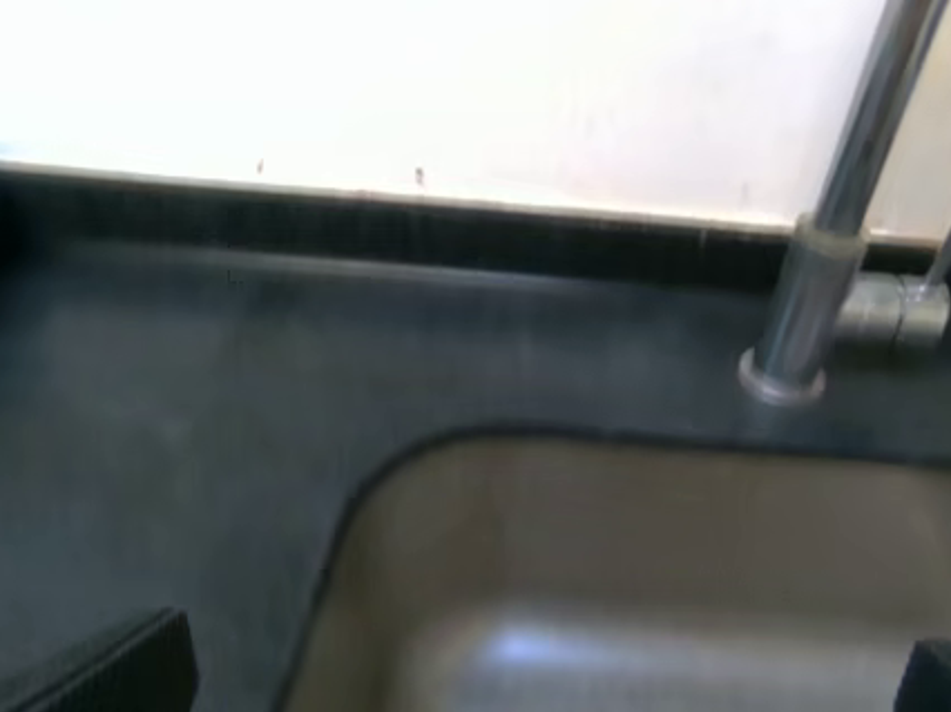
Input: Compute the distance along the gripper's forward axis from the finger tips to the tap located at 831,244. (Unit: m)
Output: Approximately 0.280 meters
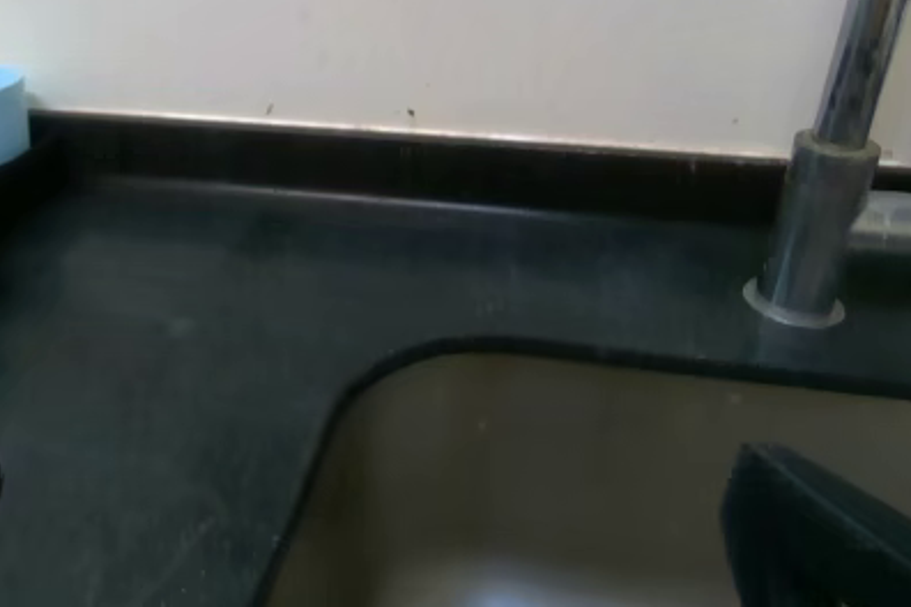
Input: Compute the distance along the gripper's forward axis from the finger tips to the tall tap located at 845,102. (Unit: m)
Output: Approximately 0.264 meters
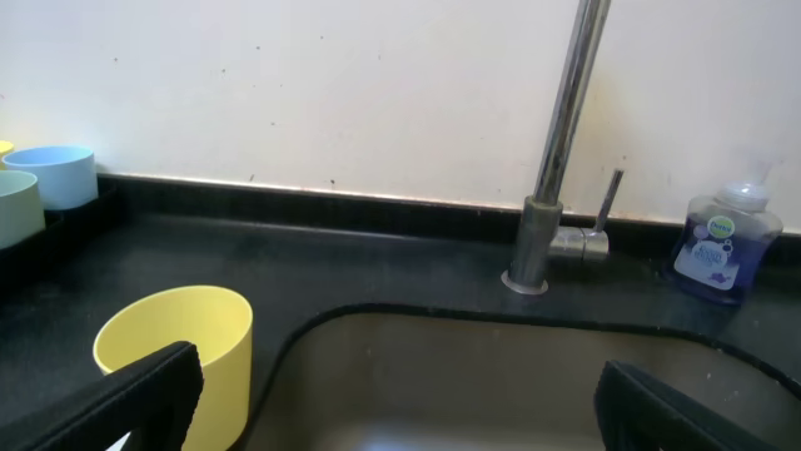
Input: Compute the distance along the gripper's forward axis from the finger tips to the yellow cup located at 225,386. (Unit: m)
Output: Approximately 0.080 meters
